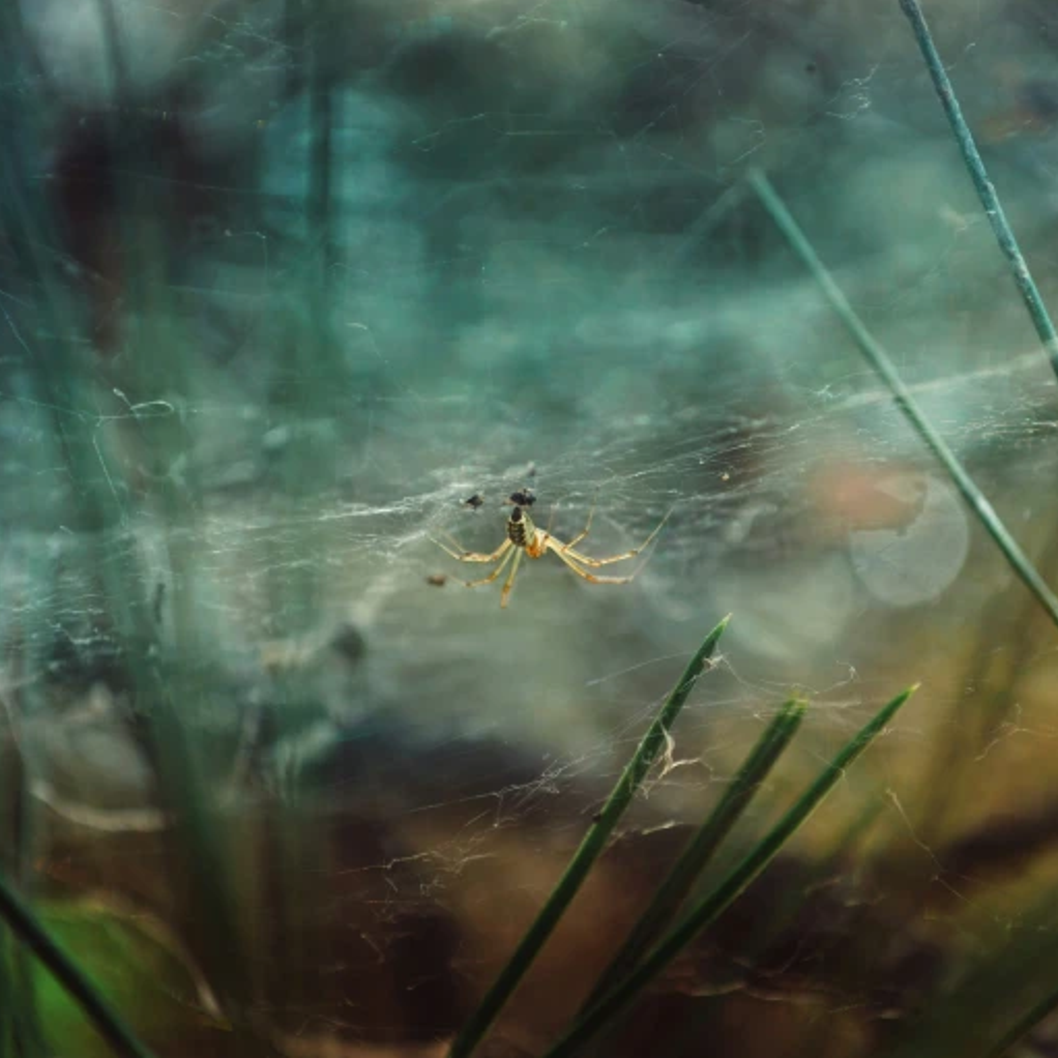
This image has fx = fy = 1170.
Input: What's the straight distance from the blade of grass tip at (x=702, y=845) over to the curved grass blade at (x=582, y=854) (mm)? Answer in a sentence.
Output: Measured in 3D, the distance from the blade of grass tip at (x=702, y=845) to the curved grass blade at (x=582, y=854) is 9 mm.
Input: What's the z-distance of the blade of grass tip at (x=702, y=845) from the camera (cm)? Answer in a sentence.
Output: The distance from the camera to the blade of grass tip at (x=702, y=845) is 8.5 cm.
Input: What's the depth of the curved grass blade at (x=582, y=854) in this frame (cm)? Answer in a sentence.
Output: The distance between the lens and the curved grass blade at (x=582, y=854) is 8.2 cm.
